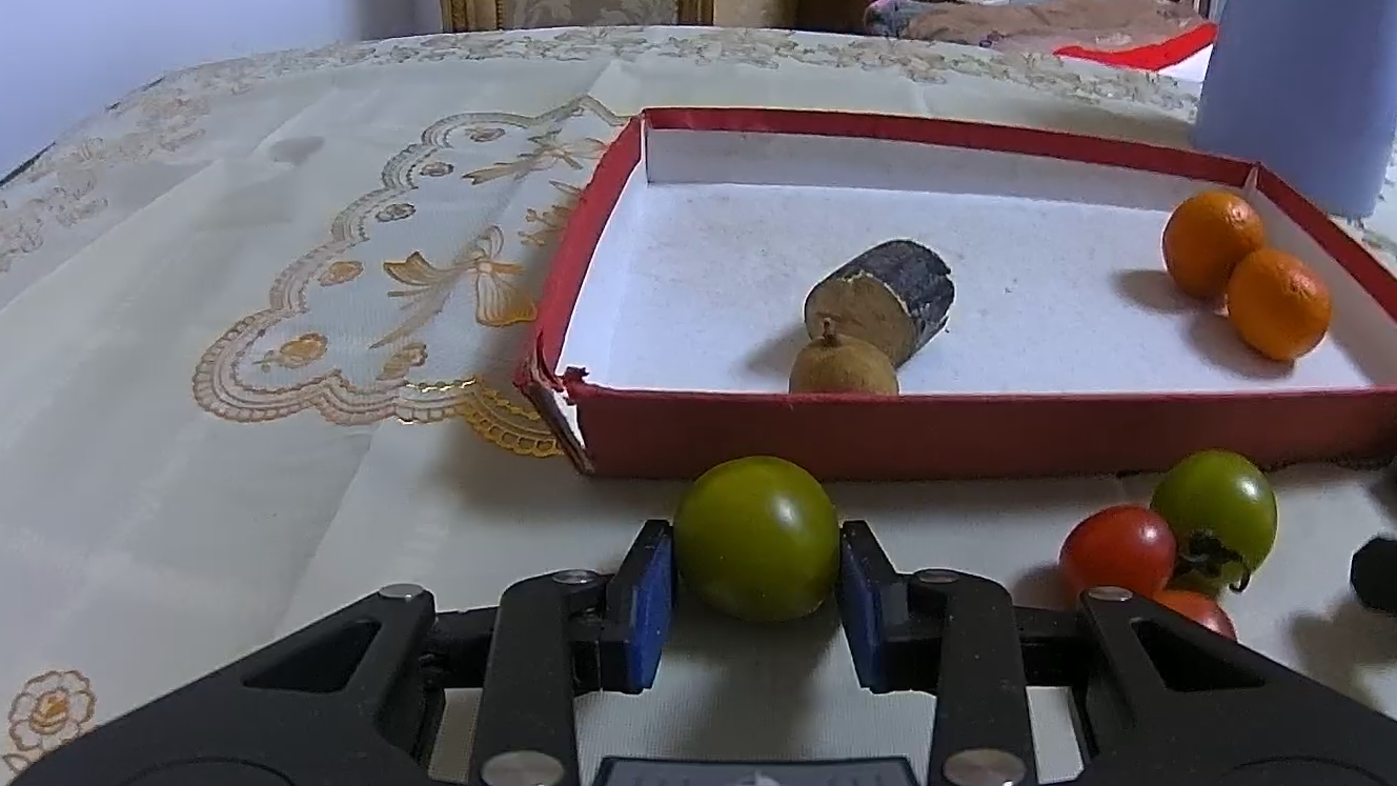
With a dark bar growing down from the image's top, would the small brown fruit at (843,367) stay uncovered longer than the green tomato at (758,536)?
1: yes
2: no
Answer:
2
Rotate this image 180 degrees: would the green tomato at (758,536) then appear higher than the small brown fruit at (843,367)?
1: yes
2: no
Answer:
1
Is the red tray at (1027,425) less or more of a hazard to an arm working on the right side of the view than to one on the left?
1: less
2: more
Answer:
2
